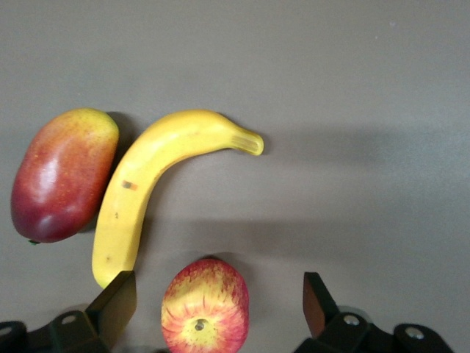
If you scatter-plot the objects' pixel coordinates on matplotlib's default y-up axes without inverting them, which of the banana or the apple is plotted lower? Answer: The banana.
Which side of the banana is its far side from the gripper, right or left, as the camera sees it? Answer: Left.
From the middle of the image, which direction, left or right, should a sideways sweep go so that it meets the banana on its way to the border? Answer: Left.
